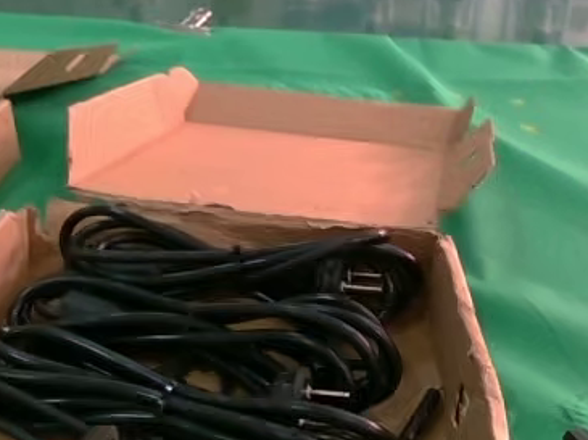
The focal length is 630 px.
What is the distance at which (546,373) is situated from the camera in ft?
1.01

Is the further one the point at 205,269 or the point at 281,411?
the point at 205,269

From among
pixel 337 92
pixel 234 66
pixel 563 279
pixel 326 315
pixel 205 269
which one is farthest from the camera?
pixel 234 66

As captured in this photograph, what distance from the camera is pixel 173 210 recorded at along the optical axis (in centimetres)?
37.2

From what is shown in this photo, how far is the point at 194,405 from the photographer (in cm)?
26.6

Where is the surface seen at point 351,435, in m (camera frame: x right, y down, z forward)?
(0.024, 0.088, 0.260)

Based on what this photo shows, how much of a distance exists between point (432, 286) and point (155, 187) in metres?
0.19

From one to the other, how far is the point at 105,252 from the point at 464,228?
21.9cm

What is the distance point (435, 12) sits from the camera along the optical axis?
2975mm

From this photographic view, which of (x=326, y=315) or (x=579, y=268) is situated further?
(x=579, y=268)

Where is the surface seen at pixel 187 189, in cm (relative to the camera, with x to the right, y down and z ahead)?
(-6.7, -2.0, 40.2)

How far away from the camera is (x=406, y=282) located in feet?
1.09

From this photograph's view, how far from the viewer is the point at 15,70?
634mm

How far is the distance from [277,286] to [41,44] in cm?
51.6

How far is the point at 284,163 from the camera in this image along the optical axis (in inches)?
18.58

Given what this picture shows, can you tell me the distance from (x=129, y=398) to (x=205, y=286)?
7.8 centimetres

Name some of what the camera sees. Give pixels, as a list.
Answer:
- cables [205, 345]

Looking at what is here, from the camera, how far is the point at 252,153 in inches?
19.03
